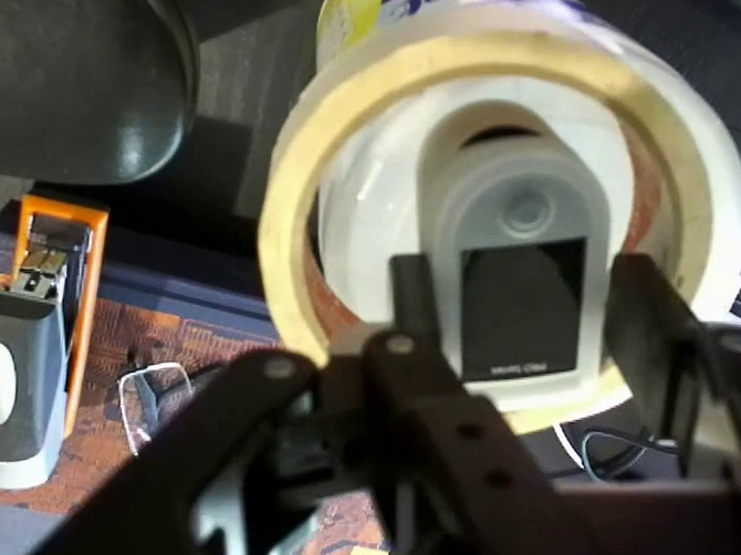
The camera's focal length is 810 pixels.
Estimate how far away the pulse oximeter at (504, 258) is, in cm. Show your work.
Actual span ~ 3.7 cm
Opposite edges: (431, 273), (612, 237)
Apparent span = sqrt((612 - 431)**2 + (273 - 237)**2) = 185 px
Depth = focal length * actual span / apparent span = 810 * 3.7 / 185 = 16.2 cm
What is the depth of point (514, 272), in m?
0.161
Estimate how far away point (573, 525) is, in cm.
8.0
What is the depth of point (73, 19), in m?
0.206
